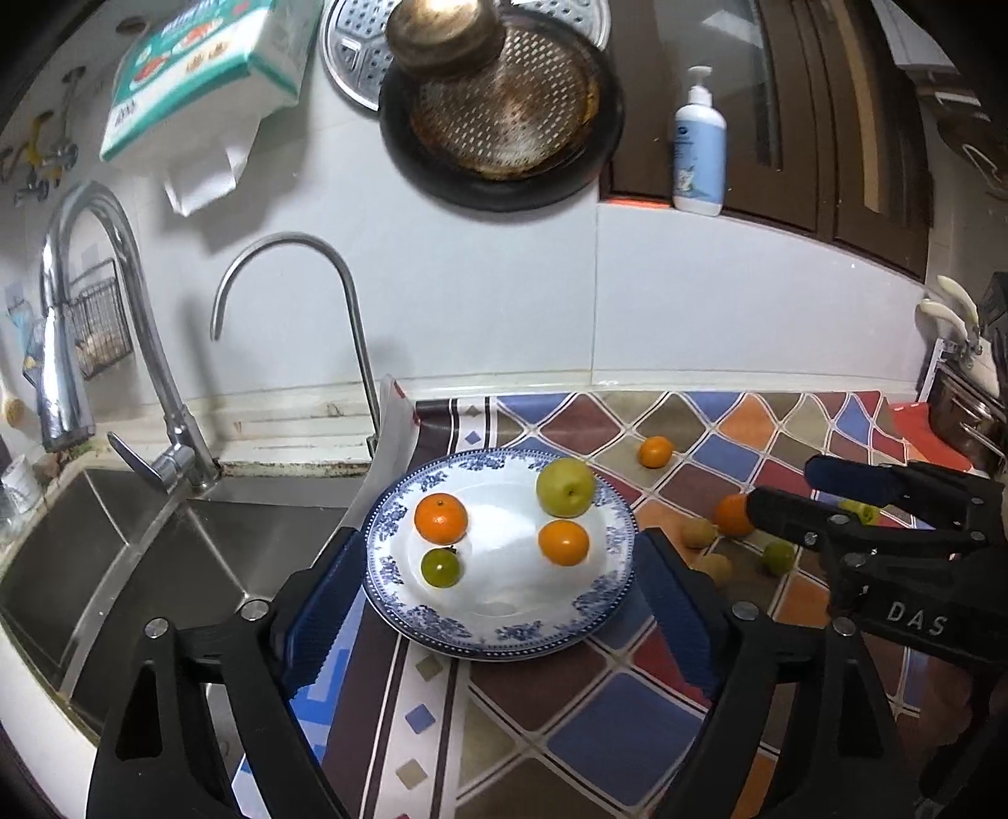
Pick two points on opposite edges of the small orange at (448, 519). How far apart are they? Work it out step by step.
Physical size ~ 4.1 cm
Opposite edges: (414, 519), (467, 519)
Size in pixels = 467 - 414 = 53 px
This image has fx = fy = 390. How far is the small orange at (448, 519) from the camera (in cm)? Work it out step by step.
Depth = focal length * physical size / size in pixels = 390 * 4.1 / 53 = 30.2 cm
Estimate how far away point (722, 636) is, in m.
0.063
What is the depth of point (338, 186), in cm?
31.3
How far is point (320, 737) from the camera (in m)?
0.164
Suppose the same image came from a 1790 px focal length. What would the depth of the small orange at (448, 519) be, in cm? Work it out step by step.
Depth = focal length * physical size / size in pixels = 1790 * 4.1 / 53 = 138.5 cm
